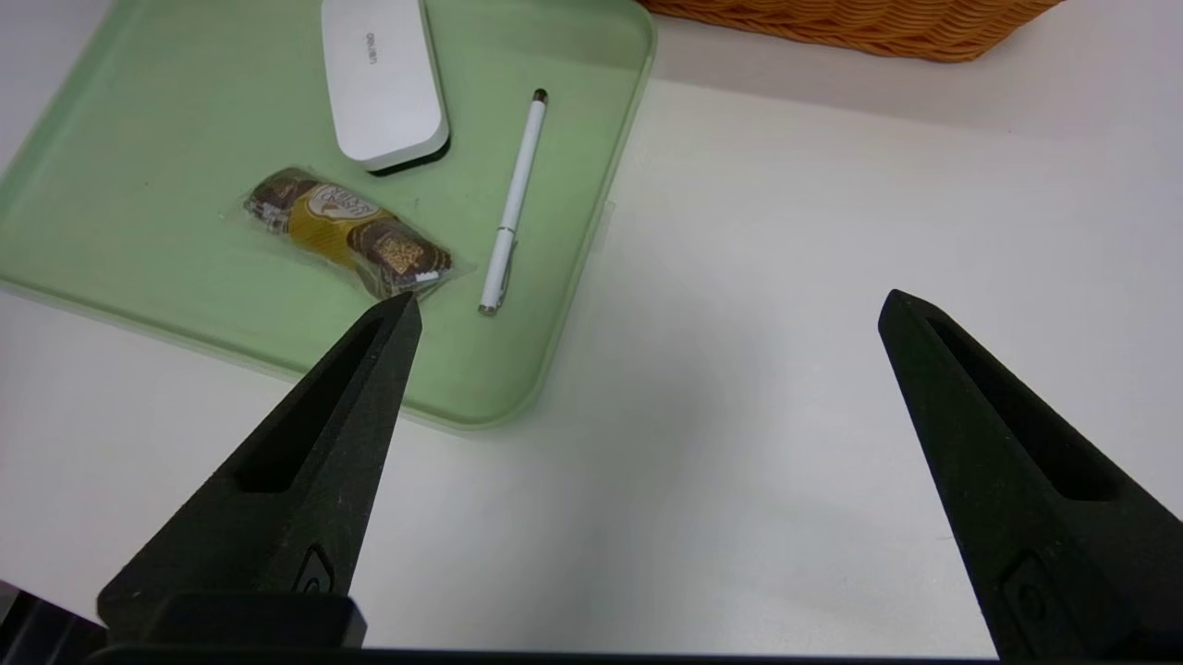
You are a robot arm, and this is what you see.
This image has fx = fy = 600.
farthest of the tray and the snack = the tray
the snack width, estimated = 38 mm
